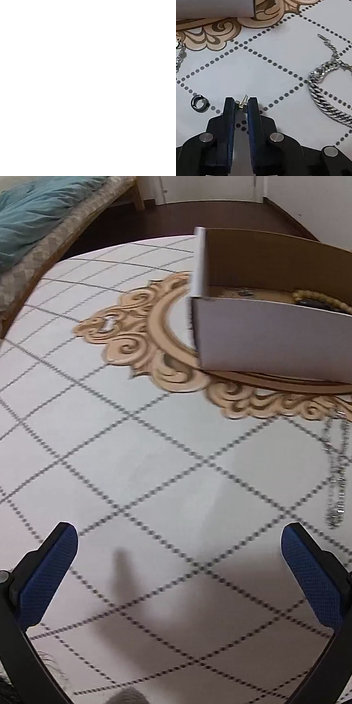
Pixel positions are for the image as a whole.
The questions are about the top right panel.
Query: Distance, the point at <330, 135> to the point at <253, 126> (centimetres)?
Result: They're about 7.1 centimetres apart.
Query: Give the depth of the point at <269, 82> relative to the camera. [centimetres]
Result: 14.1 centimetres from the camera.
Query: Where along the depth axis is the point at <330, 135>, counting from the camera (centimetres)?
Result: Somewhere near 13.0 centimetres.
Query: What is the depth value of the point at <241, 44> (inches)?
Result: Maybe 5.9 inches.
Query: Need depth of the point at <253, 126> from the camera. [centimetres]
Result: 9.5 centimetres from the camera.
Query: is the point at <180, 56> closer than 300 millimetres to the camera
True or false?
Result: True.
